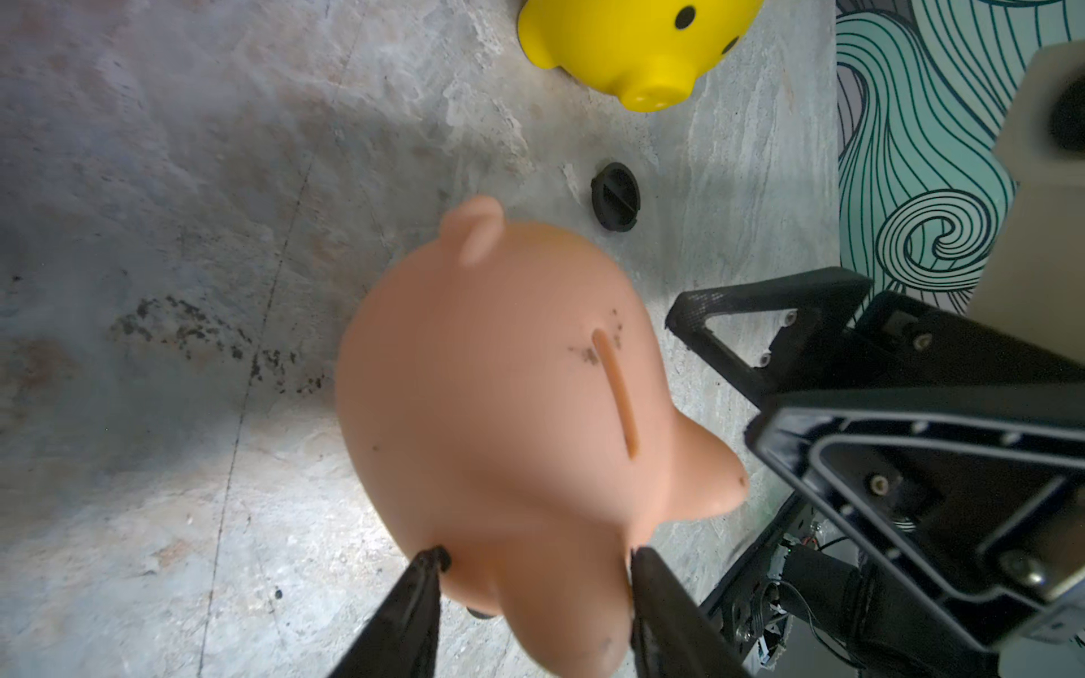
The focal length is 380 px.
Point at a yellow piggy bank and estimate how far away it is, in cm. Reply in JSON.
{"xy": [638, 50], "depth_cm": 16.0}
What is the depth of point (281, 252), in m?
0.135
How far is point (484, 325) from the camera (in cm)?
9.3
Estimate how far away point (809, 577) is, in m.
0.353
